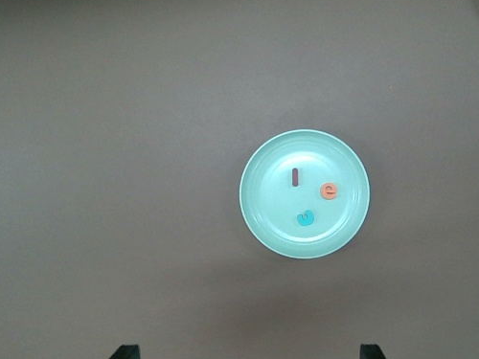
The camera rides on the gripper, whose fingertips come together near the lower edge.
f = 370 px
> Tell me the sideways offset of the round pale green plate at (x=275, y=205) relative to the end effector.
right by 1.0 cm
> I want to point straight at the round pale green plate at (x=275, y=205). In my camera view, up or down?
up
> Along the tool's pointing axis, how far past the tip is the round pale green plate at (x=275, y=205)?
42.6 cm
